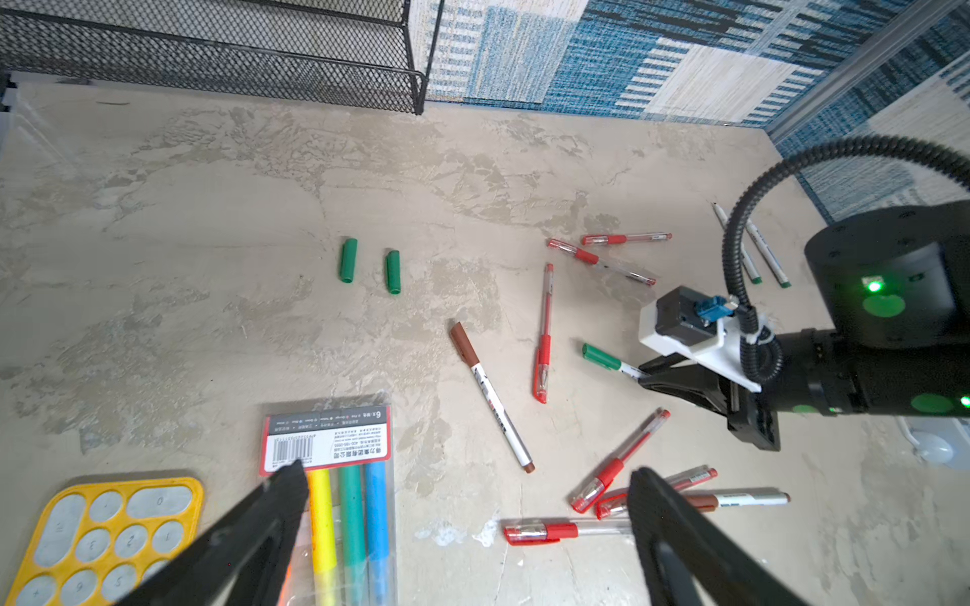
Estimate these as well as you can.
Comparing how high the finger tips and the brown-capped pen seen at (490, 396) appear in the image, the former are lower.
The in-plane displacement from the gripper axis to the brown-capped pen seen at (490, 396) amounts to 2 cm to the right and 13 cm down.
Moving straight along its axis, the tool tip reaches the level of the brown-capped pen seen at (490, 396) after 18 cm.
